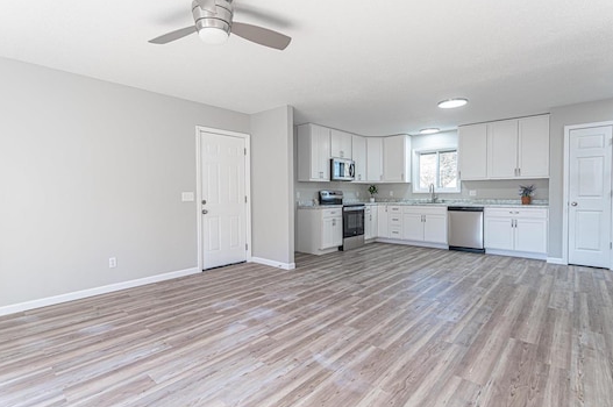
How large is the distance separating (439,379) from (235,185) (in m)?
3.86

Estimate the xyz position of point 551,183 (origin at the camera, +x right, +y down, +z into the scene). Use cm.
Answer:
(389, -33, 493)

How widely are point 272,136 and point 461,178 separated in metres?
3.80

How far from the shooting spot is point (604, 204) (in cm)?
447

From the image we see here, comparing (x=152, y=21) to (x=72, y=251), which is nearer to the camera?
(x=152, y=21)

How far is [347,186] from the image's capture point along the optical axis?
736cm

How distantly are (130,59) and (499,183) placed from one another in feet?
20.9

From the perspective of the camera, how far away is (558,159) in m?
4.84

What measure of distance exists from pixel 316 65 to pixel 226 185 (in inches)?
95.3

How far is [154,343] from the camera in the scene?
7.93 feet

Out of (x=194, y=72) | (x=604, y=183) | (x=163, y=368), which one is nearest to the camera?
(x=163, y=368)

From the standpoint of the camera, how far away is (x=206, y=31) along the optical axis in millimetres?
2030

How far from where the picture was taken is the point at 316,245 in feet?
18.9

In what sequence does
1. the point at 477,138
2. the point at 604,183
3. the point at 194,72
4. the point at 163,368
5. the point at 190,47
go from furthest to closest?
the point at 477,138, the point at 604,183, the point at 194,72, the point at 190,47, the point at 163,368

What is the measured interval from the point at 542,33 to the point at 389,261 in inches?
143

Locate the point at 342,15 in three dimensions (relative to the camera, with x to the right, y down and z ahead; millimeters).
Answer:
(269, -1407, 2305)

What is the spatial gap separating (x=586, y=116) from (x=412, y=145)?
3084 mm

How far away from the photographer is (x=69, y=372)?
80.4 inches

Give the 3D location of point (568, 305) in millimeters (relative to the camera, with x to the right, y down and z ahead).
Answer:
(2646, 1026, 3165)

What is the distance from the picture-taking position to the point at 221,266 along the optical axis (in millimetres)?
4801

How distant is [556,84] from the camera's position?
12.4 feet

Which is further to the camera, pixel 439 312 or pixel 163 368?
pixel 439 312

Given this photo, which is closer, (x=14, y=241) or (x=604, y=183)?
(x=14, y=241)
